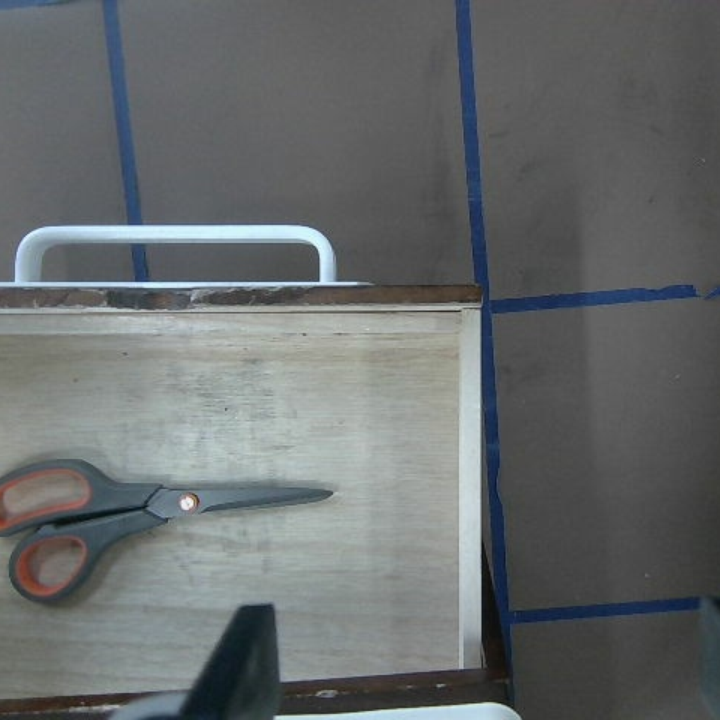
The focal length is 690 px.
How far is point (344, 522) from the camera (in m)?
0.397
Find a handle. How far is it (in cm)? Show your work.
Position in the image: (50, 491)
Edges: (59, 459), (71, 517)
Apparent size = √((71 - 59)² + (517 - 459)²) = 59 px
Real size ≈ 3.3 cm
Distance from the camera = focal length · real size / apparent size = 690 · 3.3 / 59 = 38.6 cm
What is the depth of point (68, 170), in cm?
49.4
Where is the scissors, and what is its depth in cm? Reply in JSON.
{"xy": [80, 510], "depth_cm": 38.7}
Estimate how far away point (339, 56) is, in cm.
48.5
